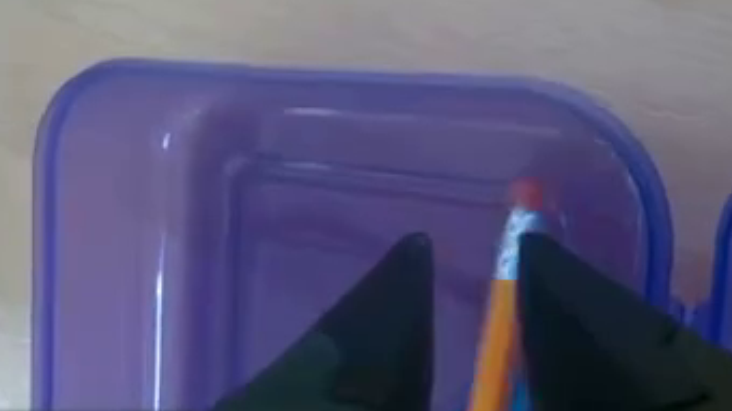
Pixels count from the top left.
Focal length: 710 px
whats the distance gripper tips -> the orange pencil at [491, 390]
approximately 2.9 centimeters
